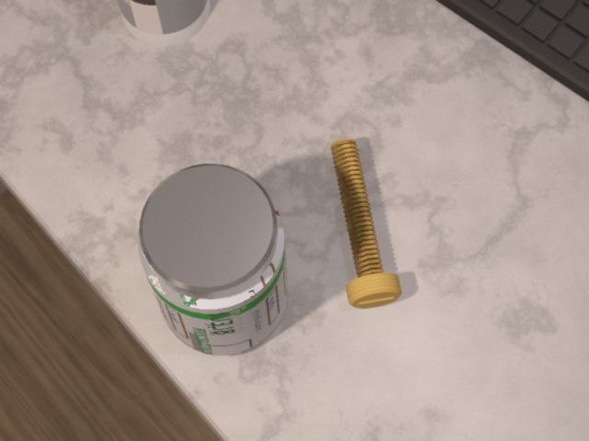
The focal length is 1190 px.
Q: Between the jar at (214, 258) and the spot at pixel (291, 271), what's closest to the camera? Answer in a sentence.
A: The closer one is the jar at (214, 258).
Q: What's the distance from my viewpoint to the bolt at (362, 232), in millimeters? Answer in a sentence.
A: That's 672 millimeters.
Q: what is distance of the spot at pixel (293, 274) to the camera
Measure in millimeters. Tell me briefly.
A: Roughly 688 millimeters from the viewpoint.
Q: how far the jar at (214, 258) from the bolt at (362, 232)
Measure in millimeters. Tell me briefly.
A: Around 129 millimeters.
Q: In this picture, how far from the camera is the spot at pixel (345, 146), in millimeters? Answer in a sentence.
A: The camera is 693 millimeters from the spot at pixel (345, 146).
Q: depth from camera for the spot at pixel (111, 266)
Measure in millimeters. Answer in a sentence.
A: That's 691 millimeters.
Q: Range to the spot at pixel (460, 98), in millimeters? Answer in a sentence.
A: I'd estimate 727 millimeters.
